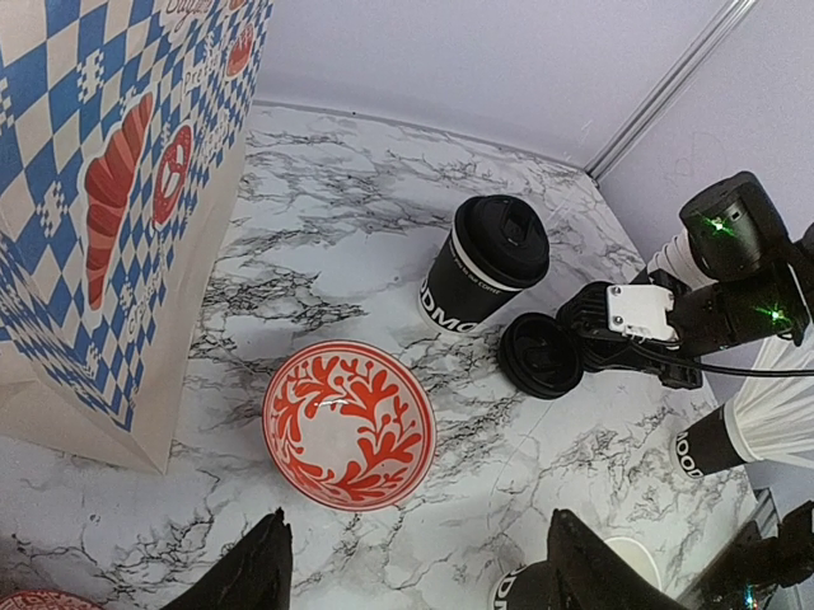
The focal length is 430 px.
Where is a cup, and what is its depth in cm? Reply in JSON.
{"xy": [492, 257], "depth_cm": 31.6}
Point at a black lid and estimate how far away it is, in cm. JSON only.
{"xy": [501, 234], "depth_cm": 32.5}
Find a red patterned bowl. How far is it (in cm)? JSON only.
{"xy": [349, 422], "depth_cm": 30.6}
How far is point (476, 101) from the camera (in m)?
0.63
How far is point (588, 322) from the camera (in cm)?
31.2
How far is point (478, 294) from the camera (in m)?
0.35
